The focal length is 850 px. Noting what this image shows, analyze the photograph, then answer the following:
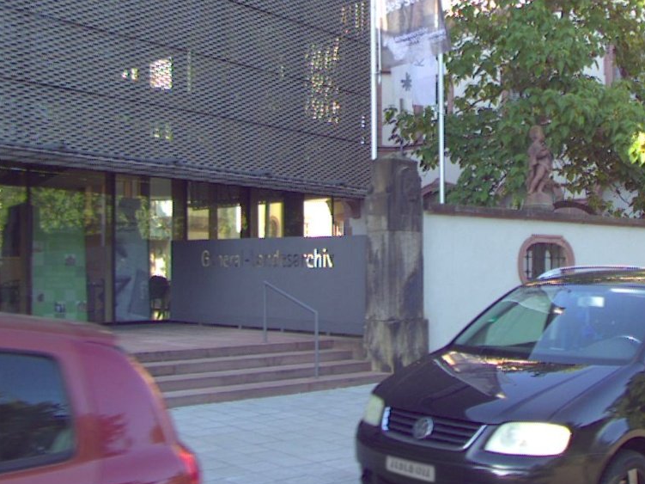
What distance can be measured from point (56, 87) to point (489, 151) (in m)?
8.10

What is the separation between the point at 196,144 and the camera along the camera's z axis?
1576cm

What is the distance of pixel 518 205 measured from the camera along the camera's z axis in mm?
13641

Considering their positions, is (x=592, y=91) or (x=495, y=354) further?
(x=592, y=91)

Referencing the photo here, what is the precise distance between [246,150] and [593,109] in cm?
653

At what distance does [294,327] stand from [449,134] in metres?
6.85

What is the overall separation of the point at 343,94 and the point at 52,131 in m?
7.07

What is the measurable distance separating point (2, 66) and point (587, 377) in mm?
11108

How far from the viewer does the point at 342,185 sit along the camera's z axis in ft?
55.7

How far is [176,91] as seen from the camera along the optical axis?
15.5 metres

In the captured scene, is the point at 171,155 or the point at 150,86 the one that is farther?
the point at 150,86

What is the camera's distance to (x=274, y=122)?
56.8ft

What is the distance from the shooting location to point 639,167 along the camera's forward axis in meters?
17.6

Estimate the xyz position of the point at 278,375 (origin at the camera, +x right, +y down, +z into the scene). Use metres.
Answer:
(-0.55, 1.66, 11.00)

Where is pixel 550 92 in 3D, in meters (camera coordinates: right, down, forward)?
(4.12, -2.58, 15.28)

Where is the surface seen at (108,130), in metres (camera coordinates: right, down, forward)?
(-3.55, -1.78, 14.43)

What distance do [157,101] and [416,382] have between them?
11936 mm

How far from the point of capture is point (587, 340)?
549 centimetres

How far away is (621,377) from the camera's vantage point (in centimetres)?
468

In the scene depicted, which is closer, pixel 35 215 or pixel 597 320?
pixel 597 320

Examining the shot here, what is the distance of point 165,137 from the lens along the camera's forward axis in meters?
15.3

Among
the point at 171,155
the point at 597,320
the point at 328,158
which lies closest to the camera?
the point at 597,320

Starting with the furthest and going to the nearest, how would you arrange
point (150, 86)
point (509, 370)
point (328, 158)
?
point (328, 158)
point (150, 86)
point (509, 370)
